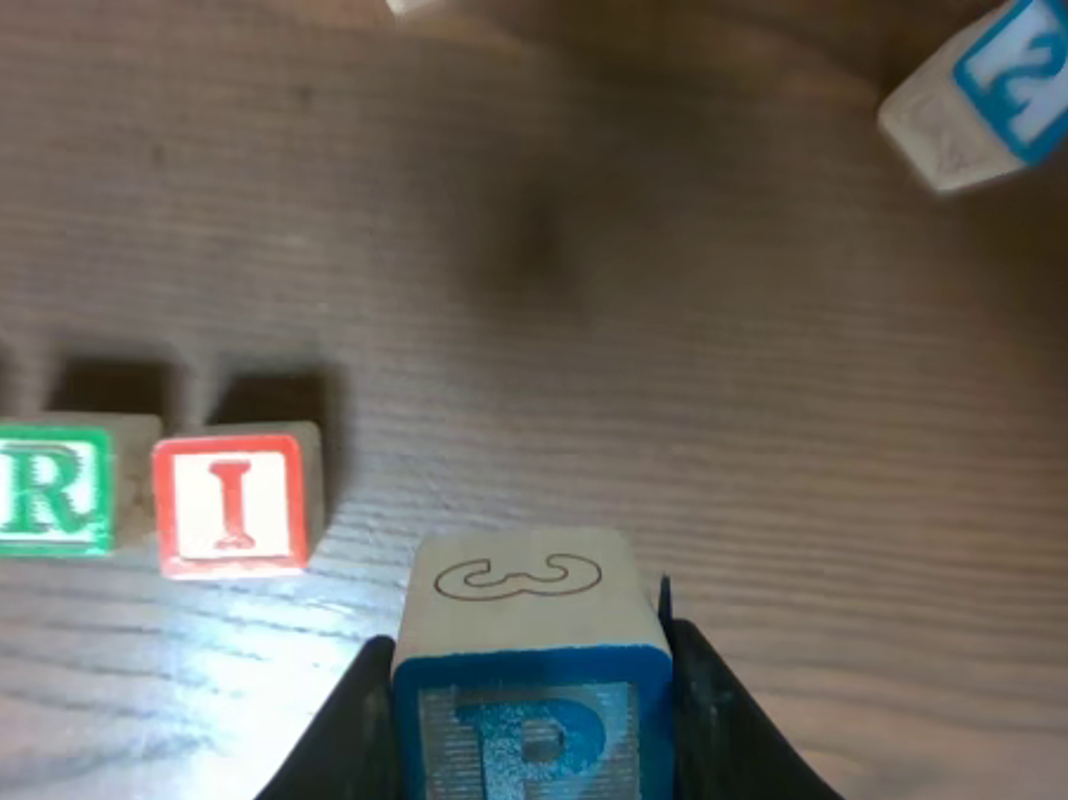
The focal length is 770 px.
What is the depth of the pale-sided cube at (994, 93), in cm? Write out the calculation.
Physical size ~ 3.4 cm
Edge pixels: (952, 41), (1044, 155)
Size in the image = sqrt((1044 - 952)**2 + (155 - 41)**2) = 146 px
Distance from the camera = focal length * physical size / size in the image = 770 * 3.4 / 146 = 17.9 cm
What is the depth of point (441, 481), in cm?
19.8
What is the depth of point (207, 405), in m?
0.191
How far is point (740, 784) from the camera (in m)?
0.063
